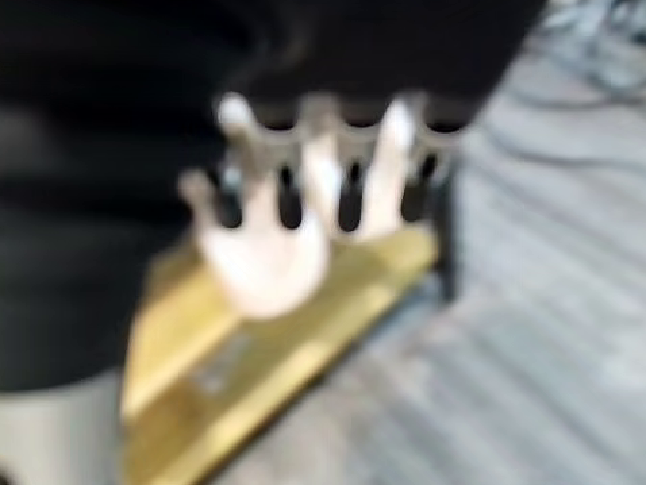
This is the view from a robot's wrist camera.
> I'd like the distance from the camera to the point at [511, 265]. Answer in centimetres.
65.5 centimetres or so.
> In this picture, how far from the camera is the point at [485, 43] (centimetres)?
About 8.1 centimetres.
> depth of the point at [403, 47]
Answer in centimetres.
7.9 centimetres.
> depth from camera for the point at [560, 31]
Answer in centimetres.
Close to 93.1 centimetres.
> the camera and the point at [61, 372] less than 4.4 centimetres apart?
No
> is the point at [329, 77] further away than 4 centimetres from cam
Yes
